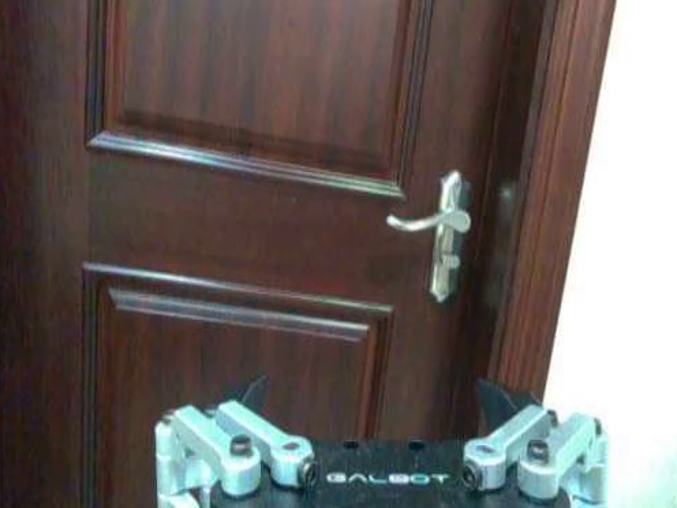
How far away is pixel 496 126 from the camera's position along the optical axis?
1.991ft

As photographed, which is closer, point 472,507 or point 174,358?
point 472,507

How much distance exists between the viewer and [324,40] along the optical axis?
1.935 feet

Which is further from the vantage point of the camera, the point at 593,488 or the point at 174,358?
the point at 174,358

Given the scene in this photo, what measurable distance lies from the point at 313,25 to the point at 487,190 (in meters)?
0.296

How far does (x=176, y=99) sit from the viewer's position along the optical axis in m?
0.591

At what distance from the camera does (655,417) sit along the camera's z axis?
611 mm

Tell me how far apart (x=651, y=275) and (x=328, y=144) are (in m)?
0.457

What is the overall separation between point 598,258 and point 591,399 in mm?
150

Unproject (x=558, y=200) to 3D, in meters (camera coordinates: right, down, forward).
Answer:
(0.268, -0.049, 0.525)

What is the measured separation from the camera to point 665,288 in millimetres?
581

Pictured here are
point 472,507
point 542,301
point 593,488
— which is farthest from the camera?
point 542,301

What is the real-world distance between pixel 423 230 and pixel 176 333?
1.227 ft

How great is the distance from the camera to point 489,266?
1.981ft

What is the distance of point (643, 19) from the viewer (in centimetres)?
52.3

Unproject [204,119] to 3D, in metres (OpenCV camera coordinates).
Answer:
(-0.181, -0.136, 0.597)

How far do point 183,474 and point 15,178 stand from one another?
1.929 feet

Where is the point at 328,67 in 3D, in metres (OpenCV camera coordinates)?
(-0.014, -0.190, 0.596)

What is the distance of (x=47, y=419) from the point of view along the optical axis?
0.651 metres

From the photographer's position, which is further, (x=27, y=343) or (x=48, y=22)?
(x=27, y=343)

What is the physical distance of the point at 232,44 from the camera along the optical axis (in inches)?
22.98

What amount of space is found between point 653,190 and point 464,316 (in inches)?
10.81

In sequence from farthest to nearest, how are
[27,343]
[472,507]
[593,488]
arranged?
[27,343] → [593,488] → [472,507]
